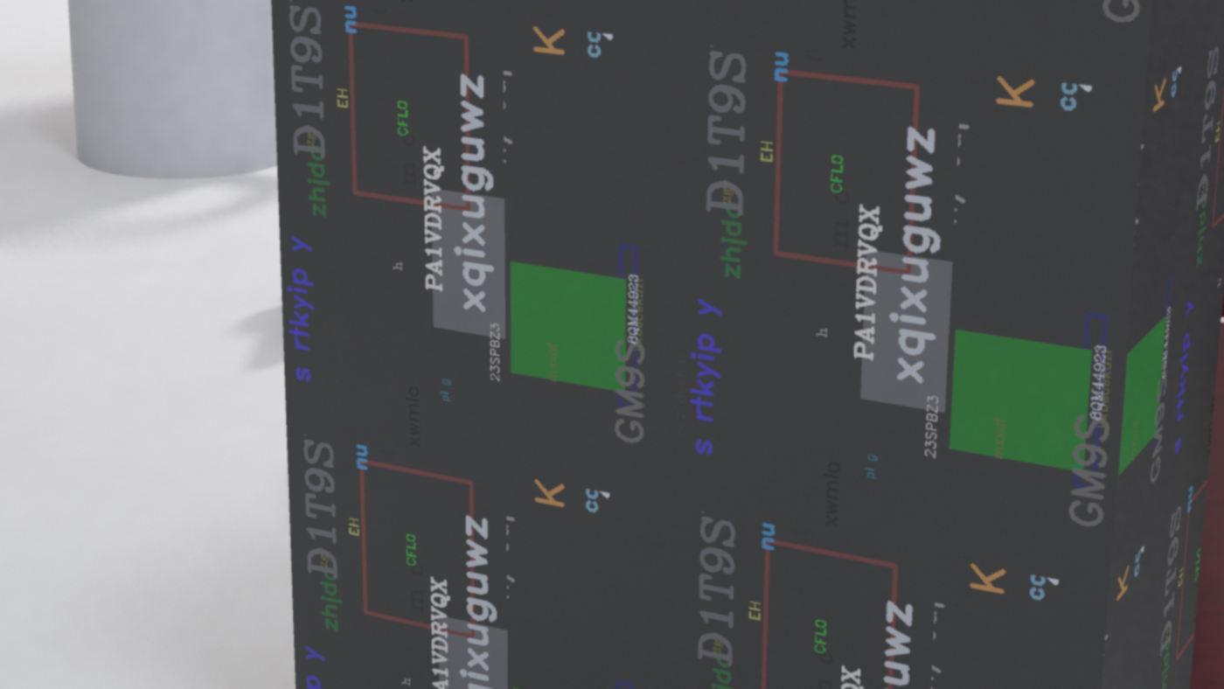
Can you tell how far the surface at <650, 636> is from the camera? 44.8 cm
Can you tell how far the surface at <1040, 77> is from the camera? 38.7 cm
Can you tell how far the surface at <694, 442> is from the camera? 43.3 cm
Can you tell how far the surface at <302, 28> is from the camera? 44.5 cm
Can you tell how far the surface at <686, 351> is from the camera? 42.9 cm
